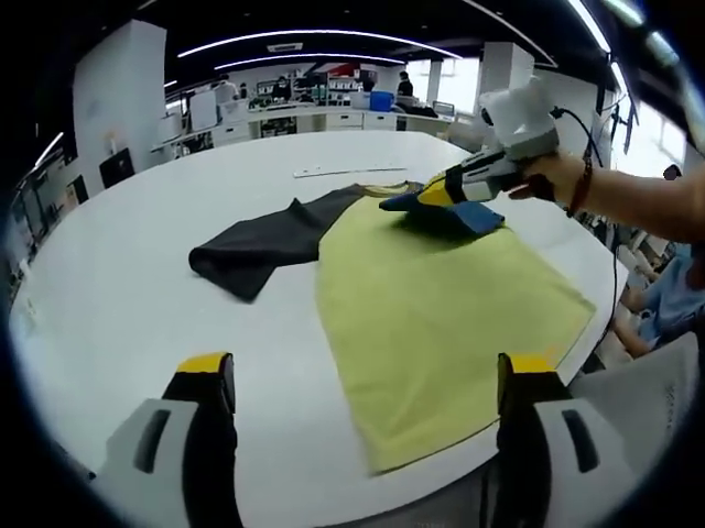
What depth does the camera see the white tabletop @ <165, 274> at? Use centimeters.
roughly 23.9 cm

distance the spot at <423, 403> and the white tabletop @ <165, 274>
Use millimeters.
roughly 349 mm

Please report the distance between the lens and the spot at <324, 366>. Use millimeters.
roughly 179 mm

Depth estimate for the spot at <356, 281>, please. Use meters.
roughly 0.255 m

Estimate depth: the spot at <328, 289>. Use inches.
roughly 9.6 in

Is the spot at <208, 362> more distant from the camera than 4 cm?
yes

